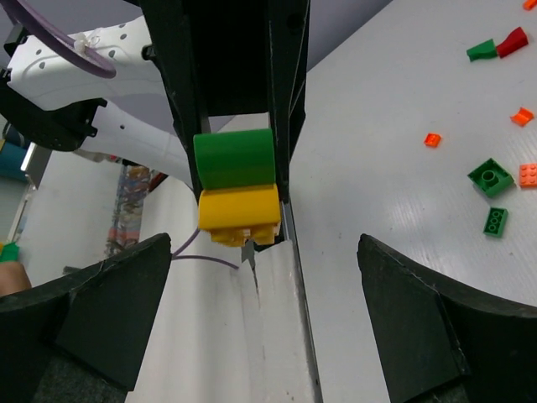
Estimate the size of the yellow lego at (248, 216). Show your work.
True size ~ 3.1 cm
Edge pixels: (199, 221), (279, 213)
Size in pixels = sqrt((279 - 199)**2 + (221 - 213)**2) = 80 px
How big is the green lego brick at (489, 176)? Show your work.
True size ~ 3.6 cm
Edge pixels: (479, 166), (503, 190)
Size in pixels = sqrt((503 - 479)**2 + (190 - 166)**2) = 34 px
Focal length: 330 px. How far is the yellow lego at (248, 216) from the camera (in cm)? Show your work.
Distance = focal length * true size / size in pixels = 330 * 3.1 / 80 = 12.8 cm
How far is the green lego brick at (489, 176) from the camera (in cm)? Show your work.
Distance = focal length * true size / size in pixels = 330 * 3.6 / 34 = 34.9 cm
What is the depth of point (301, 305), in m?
0.518
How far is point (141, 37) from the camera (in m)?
0.298
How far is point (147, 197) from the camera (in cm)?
111.0
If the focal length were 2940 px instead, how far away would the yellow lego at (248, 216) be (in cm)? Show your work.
Distance = focal length * true size / size in pixels = 2940 * 3.1 / 80 = 113.9 cm
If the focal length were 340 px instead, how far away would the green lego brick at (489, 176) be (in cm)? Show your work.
Distance = focal length * true size / size in pixels = 340 * 3.6 / 34 = 36.0 cm
